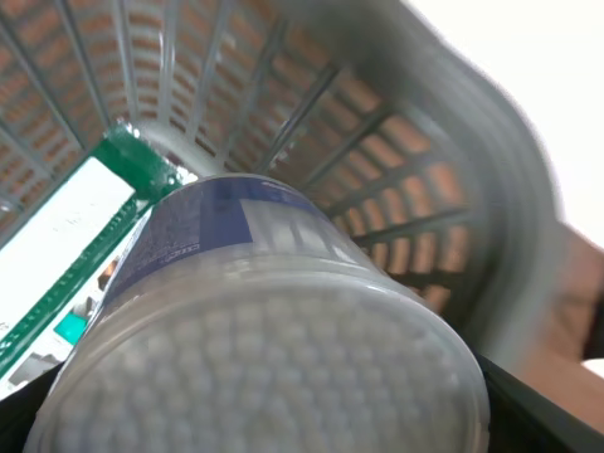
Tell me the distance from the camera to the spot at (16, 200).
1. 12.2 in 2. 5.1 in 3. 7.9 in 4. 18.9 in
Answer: 1
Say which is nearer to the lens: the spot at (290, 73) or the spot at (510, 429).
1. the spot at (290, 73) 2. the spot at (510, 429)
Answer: 2
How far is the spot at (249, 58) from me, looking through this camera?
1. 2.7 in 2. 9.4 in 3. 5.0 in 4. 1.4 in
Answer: 2
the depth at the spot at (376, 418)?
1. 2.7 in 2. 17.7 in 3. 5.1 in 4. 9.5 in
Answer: 1
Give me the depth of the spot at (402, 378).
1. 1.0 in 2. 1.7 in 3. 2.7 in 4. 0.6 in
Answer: 3
